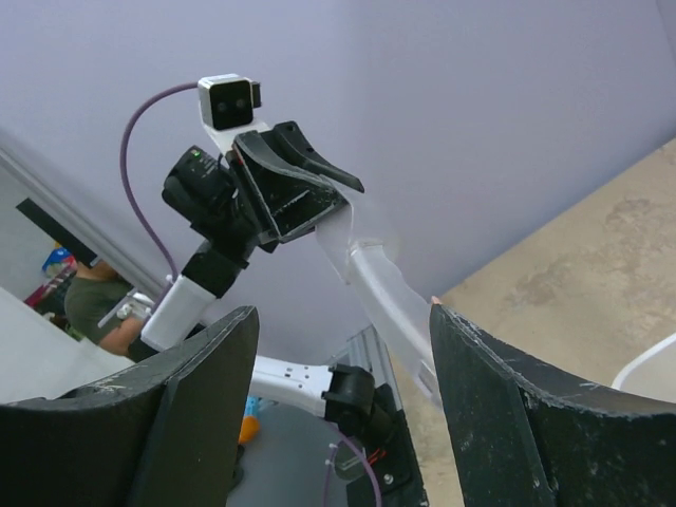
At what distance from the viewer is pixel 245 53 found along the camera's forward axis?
68.2cm

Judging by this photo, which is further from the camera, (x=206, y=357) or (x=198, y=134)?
(x=198, y=134)

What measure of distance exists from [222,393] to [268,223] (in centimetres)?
26.0

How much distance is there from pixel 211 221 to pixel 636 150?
0.829 metres

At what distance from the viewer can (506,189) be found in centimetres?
82.8

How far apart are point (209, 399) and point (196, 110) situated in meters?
0.708

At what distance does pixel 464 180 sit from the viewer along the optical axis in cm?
81.3

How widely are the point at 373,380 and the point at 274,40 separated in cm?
57.4

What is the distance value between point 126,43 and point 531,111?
0.709 m

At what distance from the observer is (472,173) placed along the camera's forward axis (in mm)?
808

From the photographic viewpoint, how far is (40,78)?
26.19 inches

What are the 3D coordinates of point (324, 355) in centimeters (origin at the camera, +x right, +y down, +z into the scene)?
(-5.0, 22.3, 97.4)

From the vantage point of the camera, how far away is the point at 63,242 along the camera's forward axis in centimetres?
97.6

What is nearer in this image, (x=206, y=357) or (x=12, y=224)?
(x=206, y=357)

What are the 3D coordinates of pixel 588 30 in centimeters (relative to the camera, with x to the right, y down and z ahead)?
(42.1, -39.9, 71.2)

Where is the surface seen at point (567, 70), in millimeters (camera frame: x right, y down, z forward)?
(398, -341, 739)

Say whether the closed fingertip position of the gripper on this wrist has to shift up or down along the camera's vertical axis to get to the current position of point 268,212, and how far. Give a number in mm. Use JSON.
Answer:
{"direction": "up", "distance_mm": 57}

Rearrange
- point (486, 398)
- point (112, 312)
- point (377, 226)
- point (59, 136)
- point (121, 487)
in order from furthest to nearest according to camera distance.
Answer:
point (112, 312)
point (59, 136)
point (377, 226)
point (486, 398)
point (121, 487)

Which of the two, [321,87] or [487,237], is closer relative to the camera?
[321,87]

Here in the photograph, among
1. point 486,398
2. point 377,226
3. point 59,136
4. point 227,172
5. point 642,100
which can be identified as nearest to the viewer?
point 486,398

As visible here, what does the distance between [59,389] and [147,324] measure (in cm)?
231.7

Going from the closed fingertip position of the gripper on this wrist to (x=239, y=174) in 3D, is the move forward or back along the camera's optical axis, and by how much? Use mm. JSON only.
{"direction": "forward", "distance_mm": 211}

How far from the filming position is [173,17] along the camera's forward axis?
0.649 metres

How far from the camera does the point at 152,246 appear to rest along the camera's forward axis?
0.810 meters

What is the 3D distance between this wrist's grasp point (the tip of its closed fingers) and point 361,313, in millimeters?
788

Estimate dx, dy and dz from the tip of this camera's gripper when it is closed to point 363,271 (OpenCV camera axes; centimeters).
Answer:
(1.1, -1.1, 7.9)

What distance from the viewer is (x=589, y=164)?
2.686 ft
